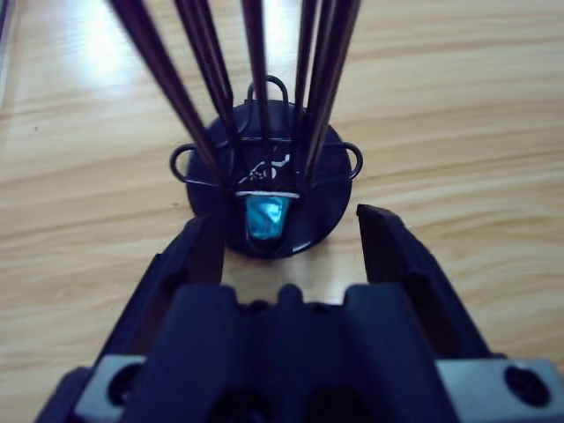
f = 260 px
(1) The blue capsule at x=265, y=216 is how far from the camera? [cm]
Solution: Looks like 14.3 centimeters.
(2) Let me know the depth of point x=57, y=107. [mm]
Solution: Its depth is about 186 millimeters.
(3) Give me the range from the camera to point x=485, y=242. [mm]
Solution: Approximately 180 millimeters.
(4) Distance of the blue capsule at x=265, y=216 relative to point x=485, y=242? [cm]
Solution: They're about 15.4 centimeters apart.
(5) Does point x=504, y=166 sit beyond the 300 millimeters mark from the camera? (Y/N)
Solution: N
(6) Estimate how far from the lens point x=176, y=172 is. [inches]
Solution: It's about 6.0 inches away.
